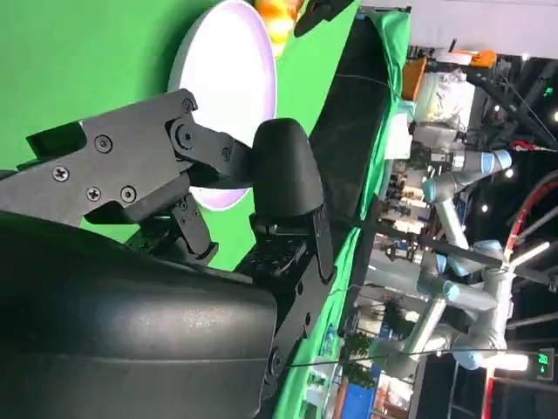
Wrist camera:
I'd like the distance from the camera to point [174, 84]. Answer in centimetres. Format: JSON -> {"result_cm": 22.9}
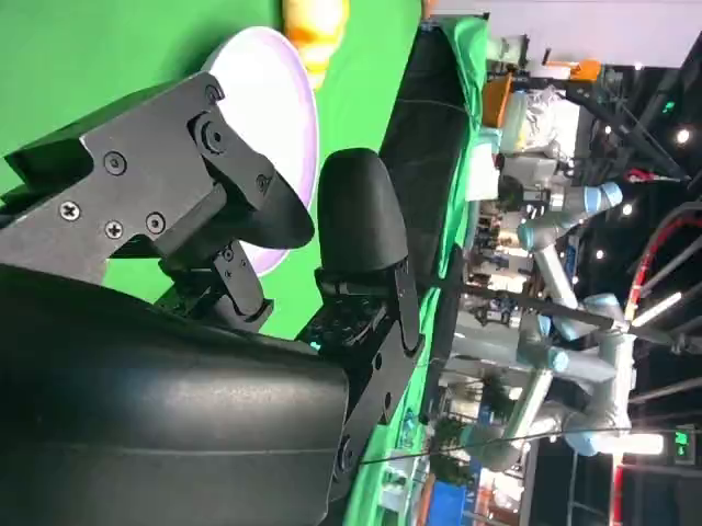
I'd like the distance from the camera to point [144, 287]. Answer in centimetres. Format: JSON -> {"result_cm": 26.5}
